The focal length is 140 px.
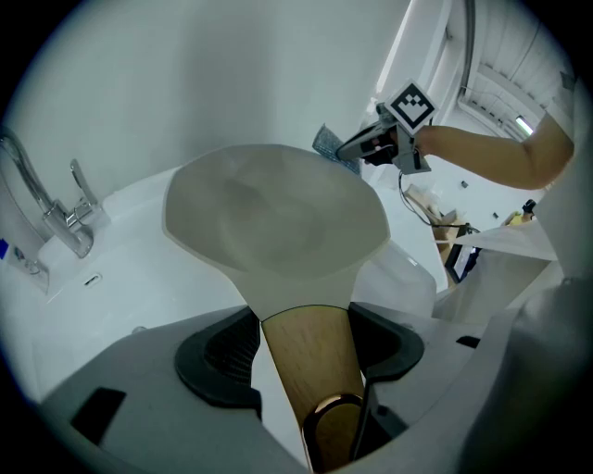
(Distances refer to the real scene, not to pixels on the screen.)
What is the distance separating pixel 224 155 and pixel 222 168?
26 millimetres

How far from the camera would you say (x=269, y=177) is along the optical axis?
0.976 ft

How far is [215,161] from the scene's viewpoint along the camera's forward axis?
212 mm

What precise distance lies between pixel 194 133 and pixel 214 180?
0.695 feet

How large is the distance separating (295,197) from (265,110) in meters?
0.316

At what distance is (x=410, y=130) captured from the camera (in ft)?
0.469

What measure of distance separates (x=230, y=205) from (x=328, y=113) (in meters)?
0.573

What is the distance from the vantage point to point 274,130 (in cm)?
40.6

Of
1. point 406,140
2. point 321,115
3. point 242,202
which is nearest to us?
point 406,140

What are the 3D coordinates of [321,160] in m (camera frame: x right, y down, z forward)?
(0.050, -0.167, 0.283)

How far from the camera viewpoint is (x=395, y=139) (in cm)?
16.8

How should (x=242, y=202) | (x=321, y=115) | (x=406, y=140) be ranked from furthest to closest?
(x=321, y=115) → (x=242, y=202) → (x=406, y=140)

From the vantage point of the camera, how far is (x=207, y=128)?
275 mm

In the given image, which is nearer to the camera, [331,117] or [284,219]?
[284,219]

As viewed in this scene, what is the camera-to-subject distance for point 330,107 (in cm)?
45.3

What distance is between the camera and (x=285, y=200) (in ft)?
0.967

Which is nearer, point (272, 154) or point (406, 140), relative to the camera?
point (406, 140)

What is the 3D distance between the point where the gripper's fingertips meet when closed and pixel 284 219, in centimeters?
17.8

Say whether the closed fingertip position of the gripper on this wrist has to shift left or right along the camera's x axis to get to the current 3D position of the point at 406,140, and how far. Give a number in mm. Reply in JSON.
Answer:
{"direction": "right", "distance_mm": 155}

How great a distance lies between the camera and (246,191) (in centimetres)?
27.4

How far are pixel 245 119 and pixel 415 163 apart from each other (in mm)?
442

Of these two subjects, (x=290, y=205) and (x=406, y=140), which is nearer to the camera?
(x=406, y=140)

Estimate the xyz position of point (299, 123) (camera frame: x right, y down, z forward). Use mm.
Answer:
(3, -420, 435)

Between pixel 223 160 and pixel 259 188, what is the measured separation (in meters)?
0.094

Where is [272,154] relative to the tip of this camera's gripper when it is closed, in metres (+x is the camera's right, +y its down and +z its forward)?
(-0.066, -0.238, 0.173)

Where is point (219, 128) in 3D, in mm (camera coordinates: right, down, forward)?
(-219, -299, 296)
